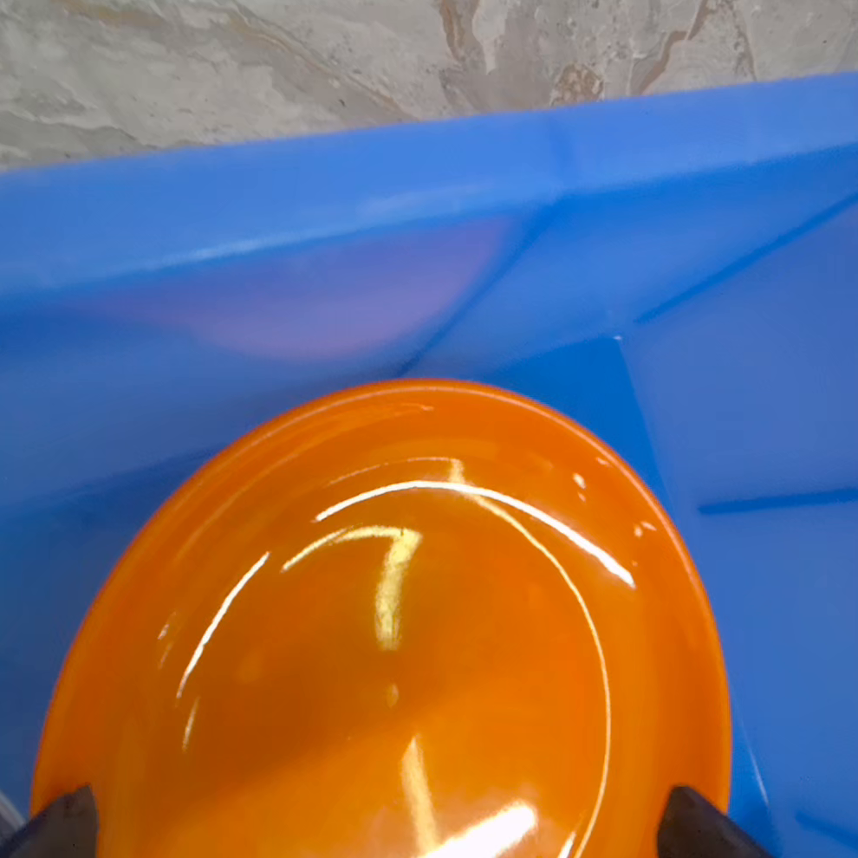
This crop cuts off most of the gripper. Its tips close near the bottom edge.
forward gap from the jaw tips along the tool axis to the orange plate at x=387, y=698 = 1.1 in
